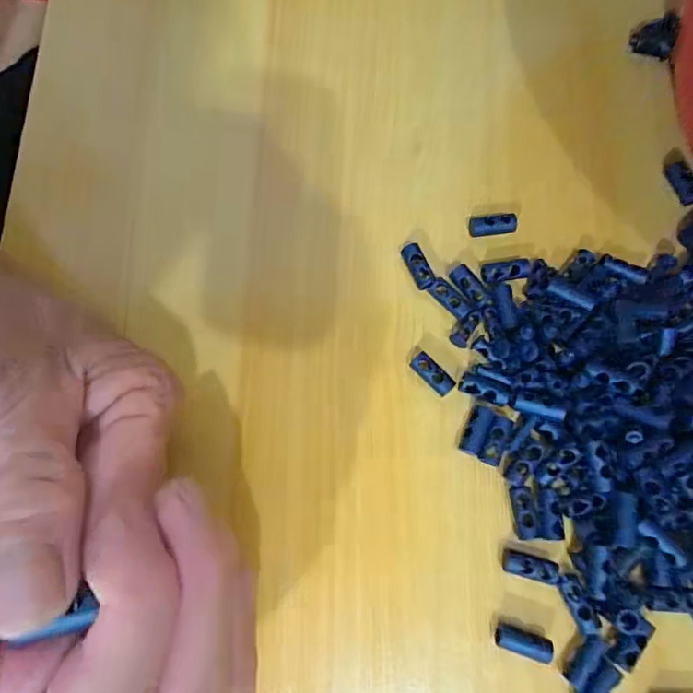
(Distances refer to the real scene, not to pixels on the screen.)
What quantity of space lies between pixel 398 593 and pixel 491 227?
0.472 feet

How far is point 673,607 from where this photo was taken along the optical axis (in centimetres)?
17.9

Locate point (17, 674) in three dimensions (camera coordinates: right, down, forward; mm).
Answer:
(-64, 64, 100)

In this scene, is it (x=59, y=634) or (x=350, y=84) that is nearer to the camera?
(x=59, y=634)

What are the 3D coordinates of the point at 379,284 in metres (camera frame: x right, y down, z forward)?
(0.013, -0.025, 0.206)

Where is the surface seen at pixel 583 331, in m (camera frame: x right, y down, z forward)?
(0.089, -0.006, 0.193)

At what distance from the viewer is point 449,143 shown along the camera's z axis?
22.4cm

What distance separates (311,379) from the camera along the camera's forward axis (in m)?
0.197

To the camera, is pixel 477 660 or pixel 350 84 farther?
pixel 350 84

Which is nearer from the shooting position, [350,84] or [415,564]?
[415,564]

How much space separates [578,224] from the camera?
215 mm

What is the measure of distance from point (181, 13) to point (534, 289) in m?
0.334

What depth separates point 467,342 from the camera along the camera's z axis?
7.92 inches

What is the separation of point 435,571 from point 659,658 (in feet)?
0.270

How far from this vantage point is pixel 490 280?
0.205 m

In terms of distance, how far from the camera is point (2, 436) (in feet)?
0.360

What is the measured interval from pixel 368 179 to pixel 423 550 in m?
0.148

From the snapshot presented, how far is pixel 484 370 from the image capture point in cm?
19.7

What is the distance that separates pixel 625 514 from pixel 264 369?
5.44 inches

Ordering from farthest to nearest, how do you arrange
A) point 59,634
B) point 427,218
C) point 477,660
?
point 427,218, point 477,660, point 59,634

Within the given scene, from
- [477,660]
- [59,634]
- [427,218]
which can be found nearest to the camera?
[59,634]

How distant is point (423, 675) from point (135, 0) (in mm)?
444

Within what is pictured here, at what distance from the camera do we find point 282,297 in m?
0.206
